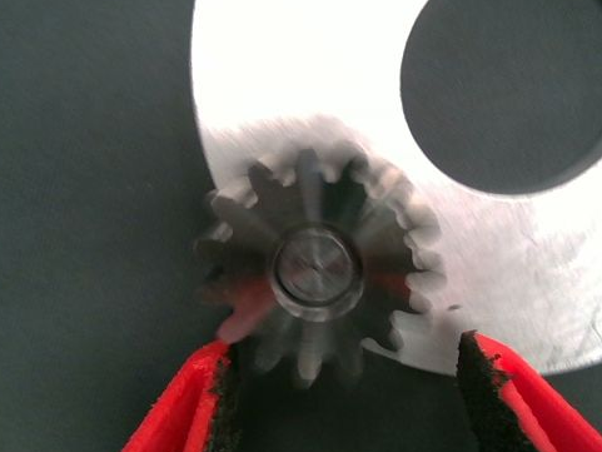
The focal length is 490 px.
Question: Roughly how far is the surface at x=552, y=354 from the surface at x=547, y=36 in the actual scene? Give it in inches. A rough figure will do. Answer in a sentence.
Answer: The straight-line distance between the surface at x=552, y=354 and the surface at x=547, y=36 is 3 in.

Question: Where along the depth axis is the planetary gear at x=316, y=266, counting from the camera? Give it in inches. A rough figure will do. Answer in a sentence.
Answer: The range from the camera to the planetary gear at x=316, y=266 is 3 in.

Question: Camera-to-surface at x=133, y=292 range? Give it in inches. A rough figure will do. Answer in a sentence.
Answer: The estimated depth of the surface at x=133, y=292 from the camera is 5 in.

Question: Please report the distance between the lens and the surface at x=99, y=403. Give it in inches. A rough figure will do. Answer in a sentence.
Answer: The surface at x=99, y=403 lies at roughly 5 in from the camera.

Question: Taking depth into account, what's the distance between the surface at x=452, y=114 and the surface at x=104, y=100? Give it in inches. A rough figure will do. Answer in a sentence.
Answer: Measured point to point, the surface at x=452, y=114 and the surface at x=104, y=100 are 3 in apart.

